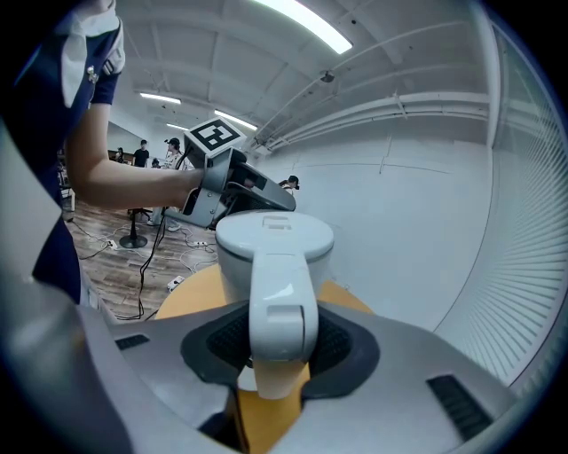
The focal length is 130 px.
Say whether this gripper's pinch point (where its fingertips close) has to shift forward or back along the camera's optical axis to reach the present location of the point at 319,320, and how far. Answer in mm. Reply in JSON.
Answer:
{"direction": "back", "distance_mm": 35}

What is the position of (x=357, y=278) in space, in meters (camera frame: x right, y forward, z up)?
(0.849, 1.411, -0.601)

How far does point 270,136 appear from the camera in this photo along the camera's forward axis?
11.125ft

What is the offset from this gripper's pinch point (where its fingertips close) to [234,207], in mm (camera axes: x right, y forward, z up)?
(-63, 74, 81)

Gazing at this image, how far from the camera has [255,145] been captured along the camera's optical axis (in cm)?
398.2

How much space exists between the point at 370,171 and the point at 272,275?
1.971 meters

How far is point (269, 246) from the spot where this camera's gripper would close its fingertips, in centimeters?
3.9

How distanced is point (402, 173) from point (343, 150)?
3.436ft

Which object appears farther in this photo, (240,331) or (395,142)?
(395,142)

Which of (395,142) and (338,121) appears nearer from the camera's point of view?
(395,142)

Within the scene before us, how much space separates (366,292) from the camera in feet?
4.214

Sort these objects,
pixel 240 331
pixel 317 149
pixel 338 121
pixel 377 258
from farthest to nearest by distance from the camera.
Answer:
pixel 317 149 → pixel 338 121 → pixel 377 258 → pixel 240 331

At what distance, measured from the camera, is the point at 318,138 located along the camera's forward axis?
2446 mm

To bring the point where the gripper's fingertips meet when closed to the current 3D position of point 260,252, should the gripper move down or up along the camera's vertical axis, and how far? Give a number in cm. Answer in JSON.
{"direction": "up", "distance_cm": 3.4}

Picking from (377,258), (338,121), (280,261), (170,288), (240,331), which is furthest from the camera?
(338,121)

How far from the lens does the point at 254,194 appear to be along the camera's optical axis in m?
0.174

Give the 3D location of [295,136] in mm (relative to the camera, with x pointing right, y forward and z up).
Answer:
(239, 2571, 1966)

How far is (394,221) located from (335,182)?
105.0cm

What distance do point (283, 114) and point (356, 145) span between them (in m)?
1.937

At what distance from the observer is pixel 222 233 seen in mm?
114

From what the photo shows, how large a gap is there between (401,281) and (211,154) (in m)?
1.609

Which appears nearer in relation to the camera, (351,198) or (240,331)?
(240,331)

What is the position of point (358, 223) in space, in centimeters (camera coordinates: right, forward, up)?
(91.1, 155.0, 4.9)

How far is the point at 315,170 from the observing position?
92.91 inches

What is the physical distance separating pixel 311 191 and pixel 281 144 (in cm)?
179.5

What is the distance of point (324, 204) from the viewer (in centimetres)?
205.0

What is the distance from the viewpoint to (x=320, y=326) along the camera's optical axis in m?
0.070
